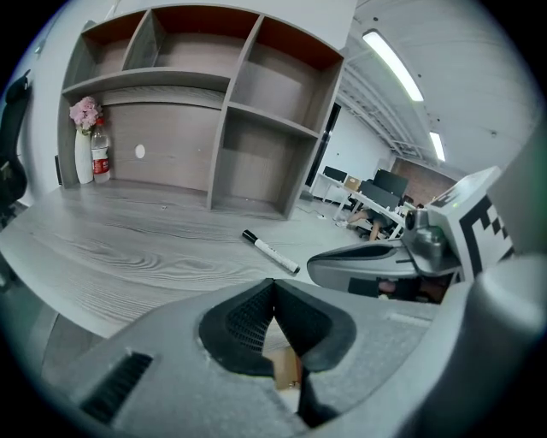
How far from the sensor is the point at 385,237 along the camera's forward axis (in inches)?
86.38

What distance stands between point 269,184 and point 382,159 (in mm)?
5355

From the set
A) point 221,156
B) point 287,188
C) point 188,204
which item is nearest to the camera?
point 188,204

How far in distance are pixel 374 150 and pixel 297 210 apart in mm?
3669

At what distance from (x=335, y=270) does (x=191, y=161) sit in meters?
0.48

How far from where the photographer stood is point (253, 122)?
13.57 inches

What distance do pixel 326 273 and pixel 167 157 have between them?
0.53 meters

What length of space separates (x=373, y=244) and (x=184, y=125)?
0.53 meters

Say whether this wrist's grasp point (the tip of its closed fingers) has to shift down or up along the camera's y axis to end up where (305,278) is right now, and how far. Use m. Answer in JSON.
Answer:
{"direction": "down", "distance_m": 0.066}

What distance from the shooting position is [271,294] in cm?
10.1

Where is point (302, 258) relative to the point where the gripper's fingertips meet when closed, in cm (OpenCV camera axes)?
(5.8, 4.2, 17.4)

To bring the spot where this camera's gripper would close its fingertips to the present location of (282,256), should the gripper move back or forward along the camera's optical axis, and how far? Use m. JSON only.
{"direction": "forward", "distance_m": 0.144}

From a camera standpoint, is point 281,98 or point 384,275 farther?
point 281,98

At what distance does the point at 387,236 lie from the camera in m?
2.16

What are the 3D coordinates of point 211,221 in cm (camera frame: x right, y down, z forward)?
(-15.2, 1.0, 29.9)

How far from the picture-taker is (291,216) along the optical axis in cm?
43.1

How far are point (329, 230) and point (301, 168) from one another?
200.7cm

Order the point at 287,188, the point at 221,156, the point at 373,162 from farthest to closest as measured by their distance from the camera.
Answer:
the point at 373,162, the point at 287,188, the point at 221,156

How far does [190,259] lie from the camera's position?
0.629 ft

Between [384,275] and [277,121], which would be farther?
[277,121]

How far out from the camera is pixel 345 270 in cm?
9.7

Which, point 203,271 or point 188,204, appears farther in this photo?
point 188,204

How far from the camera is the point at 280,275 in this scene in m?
0.23

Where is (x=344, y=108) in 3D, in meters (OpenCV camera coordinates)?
(1.919, -2.935, 2.589)

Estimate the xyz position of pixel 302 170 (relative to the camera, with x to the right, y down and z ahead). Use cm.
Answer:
(9.1, -14.3, 37.8)

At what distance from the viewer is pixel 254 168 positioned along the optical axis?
17.20 inches

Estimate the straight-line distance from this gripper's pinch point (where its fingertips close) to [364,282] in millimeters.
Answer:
70
